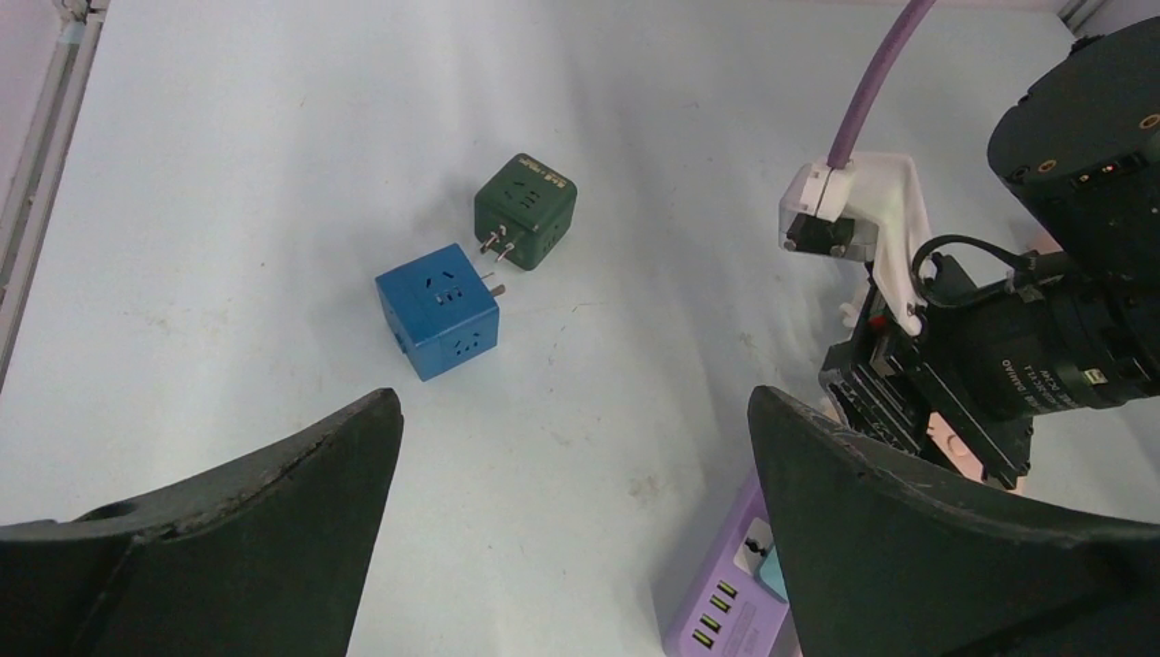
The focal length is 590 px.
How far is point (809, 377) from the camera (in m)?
0.456
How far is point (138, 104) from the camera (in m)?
0.473
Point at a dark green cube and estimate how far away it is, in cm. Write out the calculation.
Position in the image: (525, 201)
Endpoints: (498, 252), (549, 167)
Apparent size = sqrt((549 - 498)^2 + (252 - 167)^2) = 99 px
True size: about 7.3 cm
Depth = focal length * true size / apparent size = 590 * 7.3 / 99 = 43.5 cm
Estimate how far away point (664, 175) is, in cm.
52.8
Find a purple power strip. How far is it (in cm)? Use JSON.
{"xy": [731, 616], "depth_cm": 33.7}
